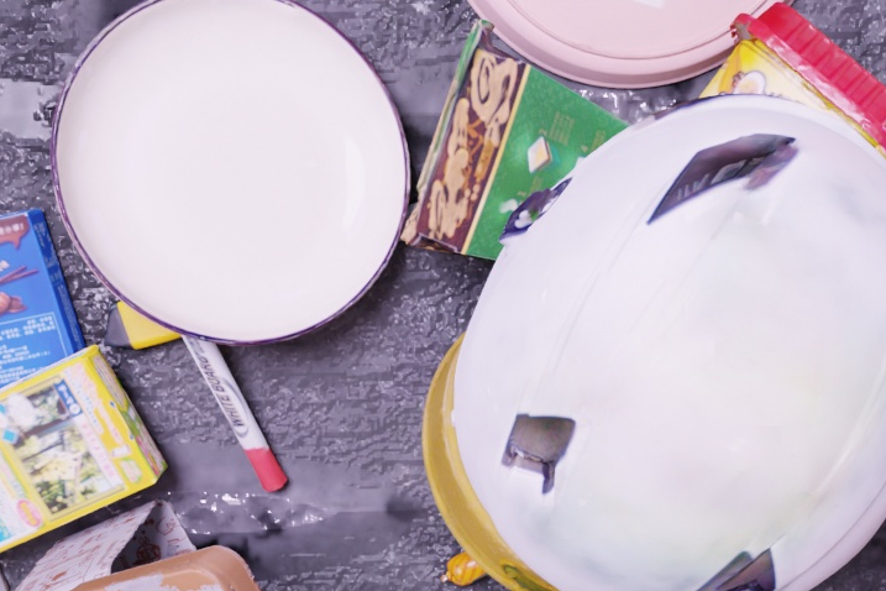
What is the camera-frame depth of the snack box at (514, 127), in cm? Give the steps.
Edges: (539, 70), (414, 246)
Actual span across the view ≈ 11.7 cm
Apparent span = sqrt((539 - 414)^2 + (246 - 70)^2) = 216 px
Focal length ≈ 1130 px
Depth = focal length * actual span / apparent span = 1130 * 11.7 / 216 = 61.2 cm
